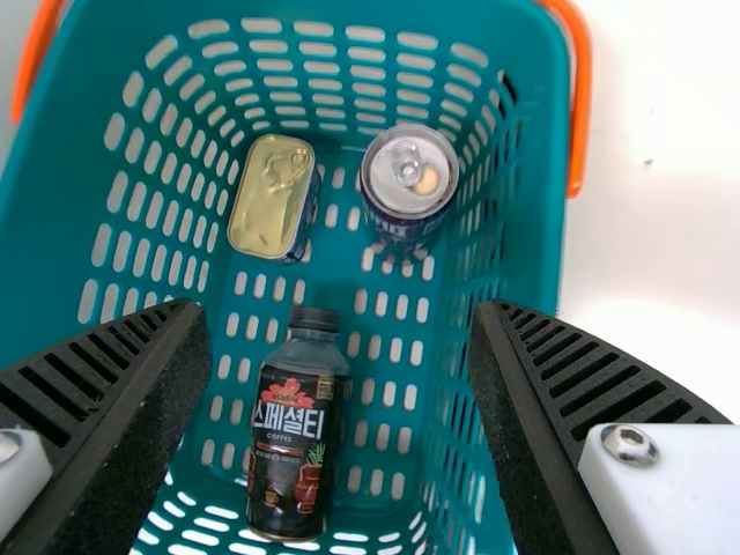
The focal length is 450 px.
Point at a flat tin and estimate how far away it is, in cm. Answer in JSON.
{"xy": [271, 200], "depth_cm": 36.5}
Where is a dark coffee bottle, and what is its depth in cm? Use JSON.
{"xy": [293, 444], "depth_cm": 31.4}
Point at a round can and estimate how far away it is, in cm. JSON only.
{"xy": [408, 178], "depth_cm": 25.4}
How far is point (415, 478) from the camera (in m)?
0.366
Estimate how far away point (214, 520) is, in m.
0.334
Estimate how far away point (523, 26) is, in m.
0.235
